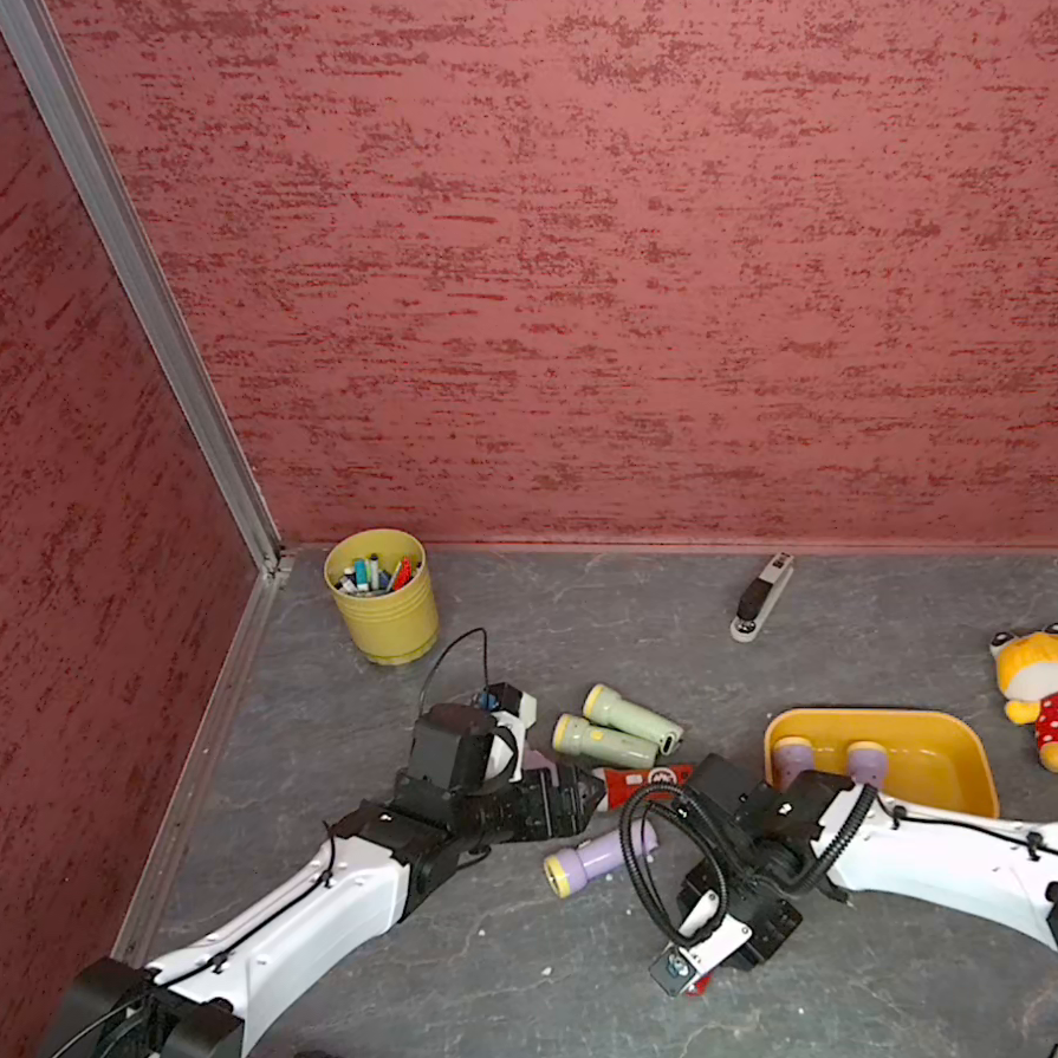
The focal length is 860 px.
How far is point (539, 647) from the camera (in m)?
1.124
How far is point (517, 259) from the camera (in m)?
0.926
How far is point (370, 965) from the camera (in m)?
0.867
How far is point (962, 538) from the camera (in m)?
1.261
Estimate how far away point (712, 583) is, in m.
1.204
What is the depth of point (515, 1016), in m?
0.832
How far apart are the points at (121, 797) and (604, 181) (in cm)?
83.0
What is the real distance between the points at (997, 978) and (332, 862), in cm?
66.5
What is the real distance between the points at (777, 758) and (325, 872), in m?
0.548
